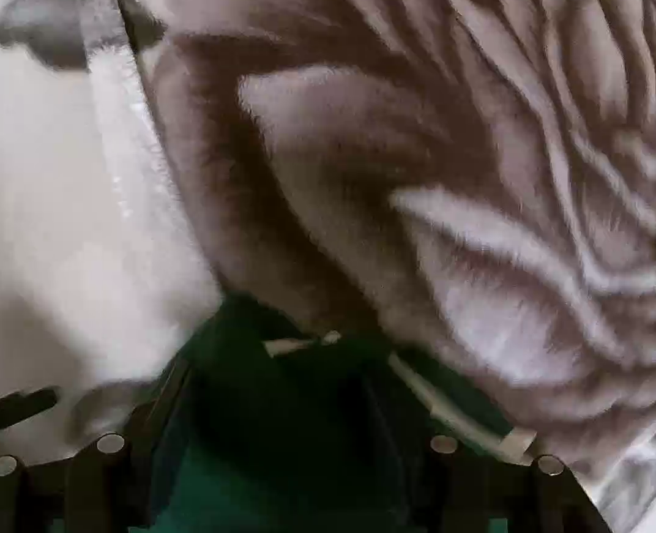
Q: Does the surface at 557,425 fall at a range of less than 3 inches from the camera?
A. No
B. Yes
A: A
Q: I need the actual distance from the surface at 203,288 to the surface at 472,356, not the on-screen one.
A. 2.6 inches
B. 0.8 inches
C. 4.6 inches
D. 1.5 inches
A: C
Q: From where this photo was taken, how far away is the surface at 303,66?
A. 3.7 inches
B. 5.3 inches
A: B
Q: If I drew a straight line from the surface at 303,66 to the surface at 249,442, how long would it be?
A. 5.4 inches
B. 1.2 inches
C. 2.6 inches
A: A
